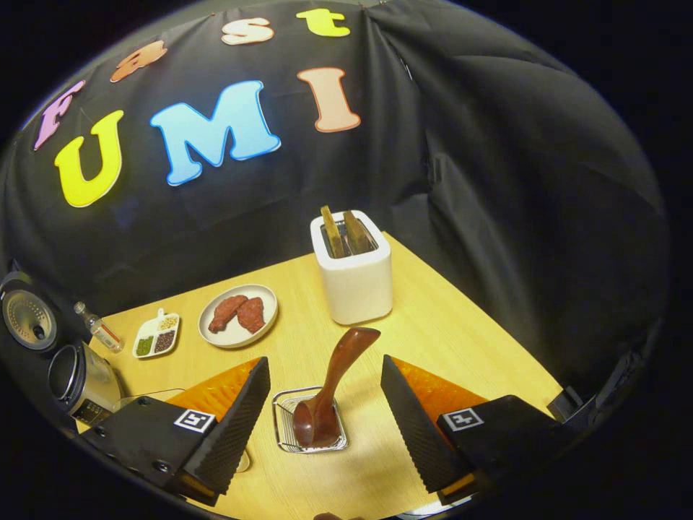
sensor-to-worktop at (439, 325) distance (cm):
39.9
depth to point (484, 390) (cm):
25.6
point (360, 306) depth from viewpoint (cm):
40.6
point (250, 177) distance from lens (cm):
61.2
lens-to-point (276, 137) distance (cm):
59.1
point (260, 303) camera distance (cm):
51.1
